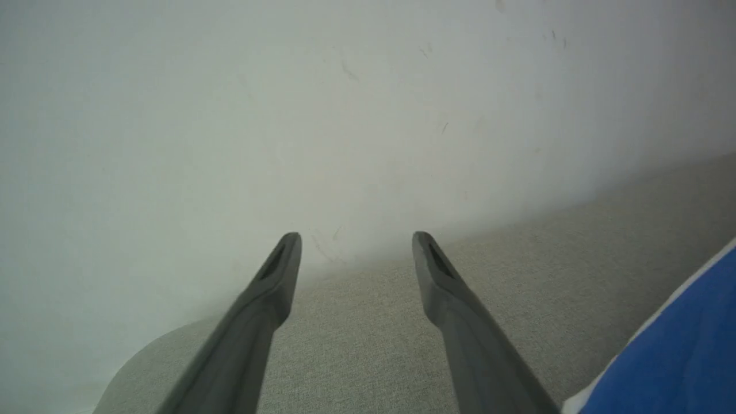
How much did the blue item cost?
I can't tell its price from the photo.
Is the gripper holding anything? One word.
No
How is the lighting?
The lighting is rather dim, with darker areas toward the corners.
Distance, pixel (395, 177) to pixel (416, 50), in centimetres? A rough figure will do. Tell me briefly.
roughly 18 centimetres
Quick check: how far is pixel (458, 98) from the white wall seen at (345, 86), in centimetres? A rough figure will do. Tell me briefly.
Straight line: 16 centimetres.
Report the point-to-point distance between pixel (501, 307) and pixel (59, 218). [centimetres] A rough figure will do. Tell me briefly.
About 59 centimetres.
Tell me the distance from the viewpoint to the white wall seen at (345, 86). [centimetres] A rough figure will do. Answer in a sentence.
Its depth is about 36 centimetres.
